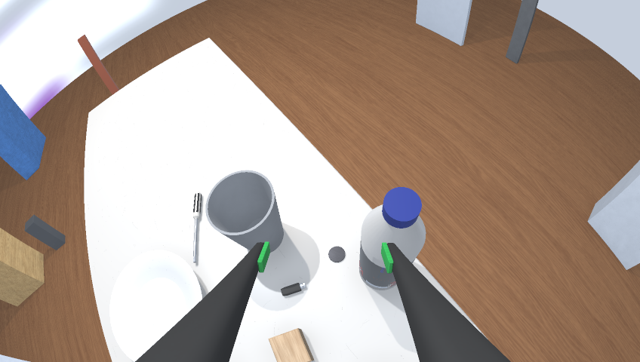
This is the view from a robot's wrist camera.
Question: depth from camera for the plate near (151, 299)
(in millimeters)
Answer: ~354 millimeters

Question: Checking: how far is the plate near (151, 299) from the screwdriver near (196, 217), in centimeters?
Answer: ~15.6 centimeters

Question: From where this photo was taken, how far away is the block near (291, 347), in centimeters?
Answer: ~28.9 centimeters

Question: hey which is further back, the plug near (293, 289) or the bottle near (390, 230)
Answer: The plug

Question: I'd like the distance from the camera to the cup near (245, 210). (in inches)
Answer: ~15.4 inches

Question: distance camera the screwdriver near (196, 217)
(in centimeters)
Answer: ~42.2 centimeters

